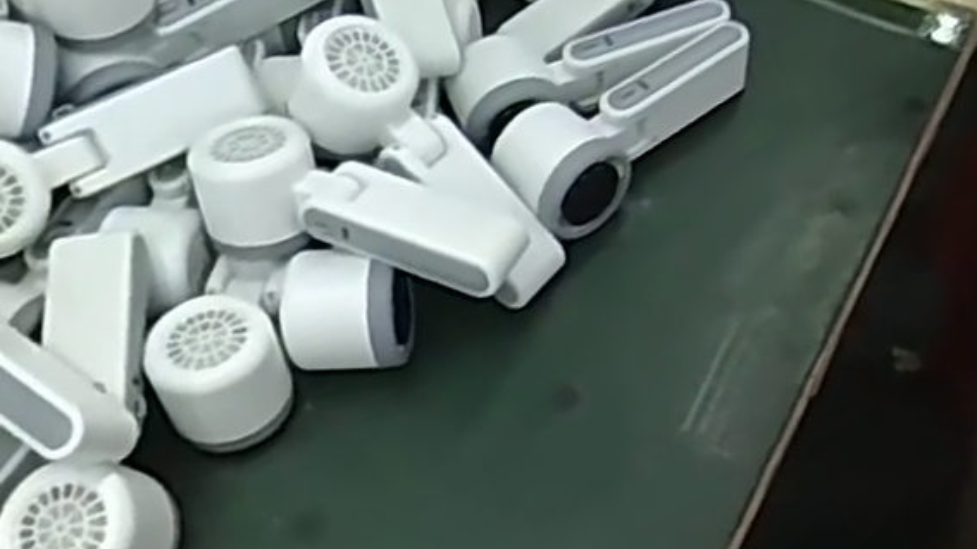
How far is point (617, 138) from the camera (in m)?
0.61
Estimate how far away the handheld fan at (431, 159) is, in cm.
57.5
